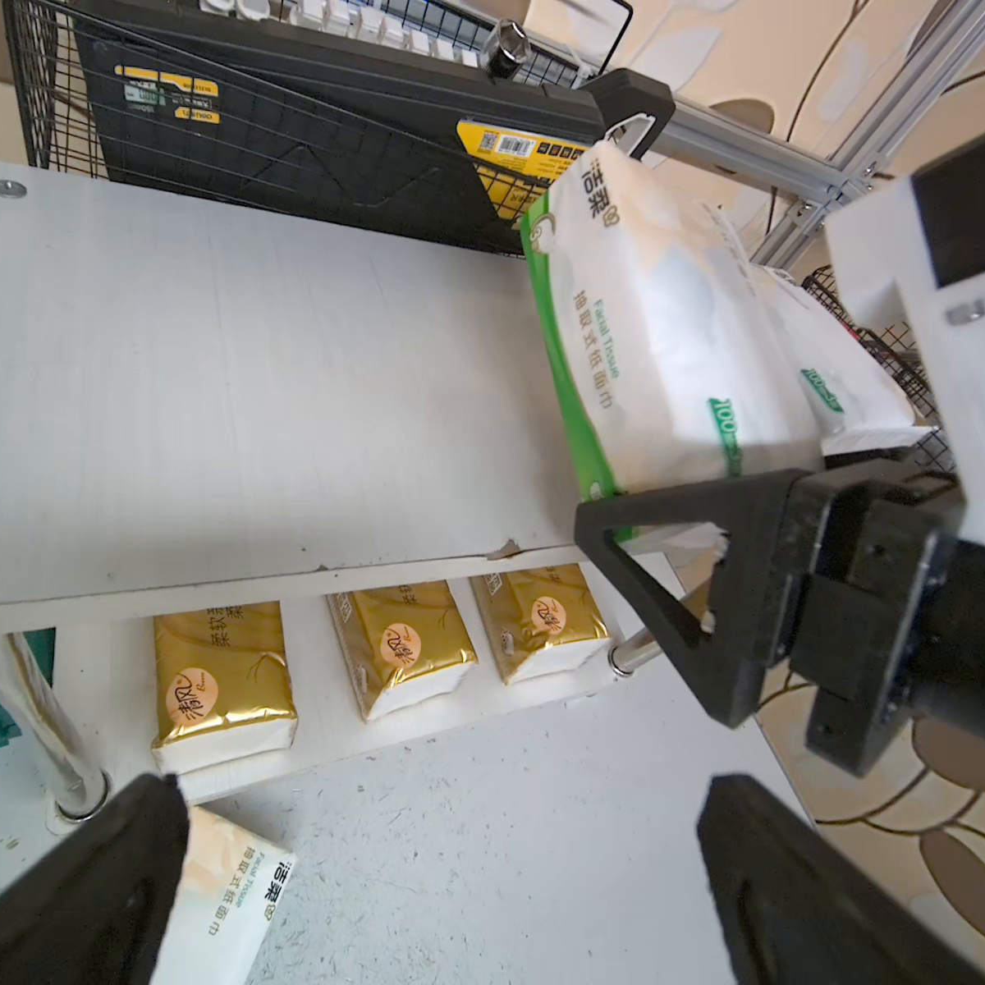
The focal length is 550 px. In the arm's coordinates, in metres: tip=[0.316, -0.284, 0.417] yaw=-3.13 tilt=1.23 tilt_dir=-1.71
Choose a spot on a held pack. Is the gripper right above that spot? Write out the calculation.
Held pack: at (642, 342)
Going straight down, the gripper lands at: (230, 959)
Gap right in the picture ≈ 0.066 m
Gap up in the picture ≈ 0.136 m
Picture right, in the arm's axes = (cos(yaw), sin(yaw)) = (cos(-3.13), sin(-3.13)) = (-1.000, -0.012)
Picture up, in the arm's axes = (-sin(yaw), cos(yaw)) = (0.012, -1.000)
Move = gap right * picture right + gap up * picture up = 0.066 * (-1.000, -0.012) + 0.136 * (0.012, -1.000) = (-0.064, -0.137) m
New position = tip + move = (0.316, -0.284) + (-0.064, -0.137) = (0.252, -0.421) m
Length of the move = sqrt((-0.064)^2 + (-0.137)^2) = 0.151 m
Lined up (within 0.02 m)? 0.151 >= 0.02, so no
